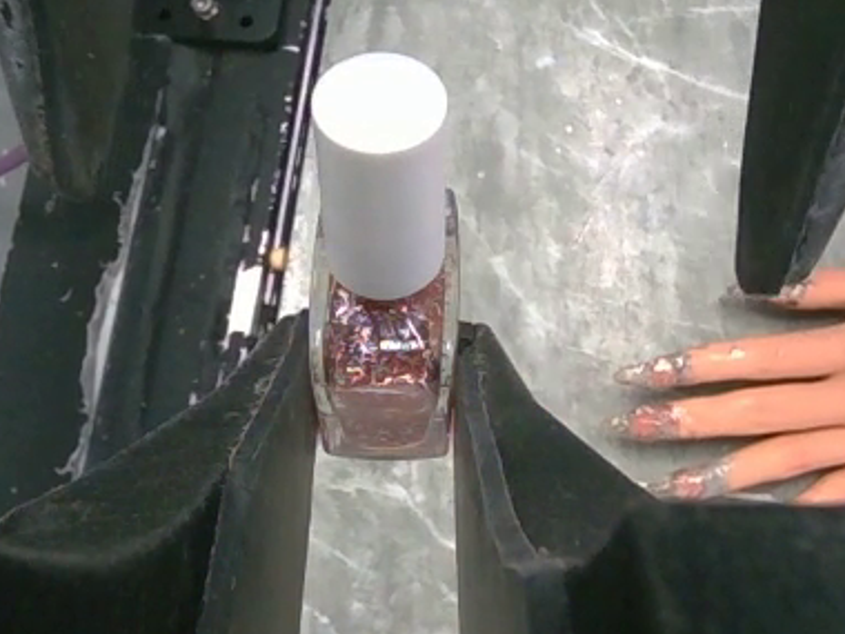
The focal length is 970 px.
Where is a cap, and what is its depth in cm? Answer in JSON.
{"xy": [376, 103], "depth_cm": 10.8}
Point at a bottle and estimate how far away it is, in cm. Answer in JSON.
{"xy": [383, 288], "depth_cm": 12.4}
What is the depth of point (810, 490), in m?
0.372
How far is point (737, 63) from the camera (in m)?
0.434
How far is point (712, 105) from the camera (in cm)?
42.9
